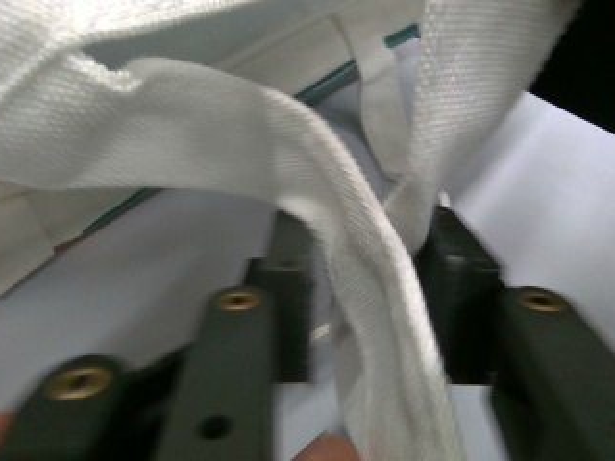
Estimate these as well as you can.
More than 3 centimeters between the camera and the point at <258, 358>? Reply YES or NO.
YES
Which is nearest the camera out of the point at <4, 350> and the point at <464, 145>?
the point at <464, 145>
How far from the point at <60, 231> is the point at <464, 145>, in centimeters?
around 14.2 centimeters
